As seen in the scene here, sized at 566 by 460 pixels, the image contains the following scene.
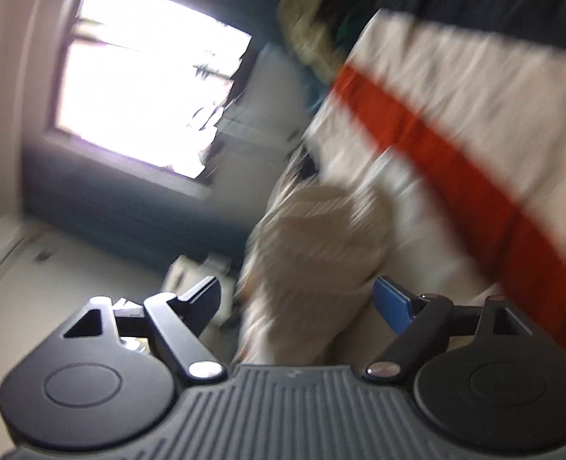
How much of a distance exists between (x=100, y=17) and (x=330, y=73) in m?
1.644

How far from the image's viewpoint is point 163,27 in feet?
4.958

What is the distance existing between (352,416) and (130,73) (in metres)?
2.226

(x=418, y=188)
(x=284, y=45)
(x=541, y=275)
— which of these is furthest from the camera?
(x=284, y=45)

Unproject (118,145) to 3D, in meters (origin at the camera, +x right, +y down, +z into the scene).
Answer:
(-1.218, -0.598, 1.962)

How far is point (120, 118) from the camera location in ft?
6.108

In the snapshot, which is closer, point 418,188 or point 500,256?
point 500,256

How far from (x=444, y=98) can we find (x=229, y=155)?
1.734 meters

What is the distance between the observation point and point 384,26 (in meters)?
0.448

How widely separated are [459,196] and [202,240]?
2.051 m

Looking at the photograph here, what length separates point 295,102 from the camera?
66.04 inches

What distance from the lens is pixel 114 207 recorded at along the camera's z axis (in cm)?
201.6

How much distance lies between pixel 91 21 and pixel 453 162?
2323mm

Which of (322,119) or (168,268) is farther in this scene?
(168,268)

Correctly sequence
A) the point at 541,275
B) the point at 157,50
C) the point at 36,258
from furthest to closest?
the point at 36,258, the point at 157,50, the point at 541,275

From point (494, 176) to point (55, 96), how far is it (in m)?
2.630

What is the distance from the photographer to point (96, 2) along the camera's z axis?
1334mm

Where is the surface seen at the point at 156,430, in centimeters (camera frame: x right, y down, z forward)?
(-2.2, 3.5, 4.2)

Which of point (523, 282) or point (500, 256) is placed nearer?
point (523, 282)

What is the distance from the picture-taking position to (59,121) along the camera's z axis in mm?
1820

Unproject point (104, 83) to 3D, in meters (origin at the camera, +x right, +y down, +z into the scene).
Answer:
(-1.278, -0.999, 1.710)

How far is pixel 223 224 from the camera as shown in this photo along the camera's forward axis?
2.116m

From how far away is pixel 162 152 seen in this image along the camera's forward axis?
201.5 centimetres
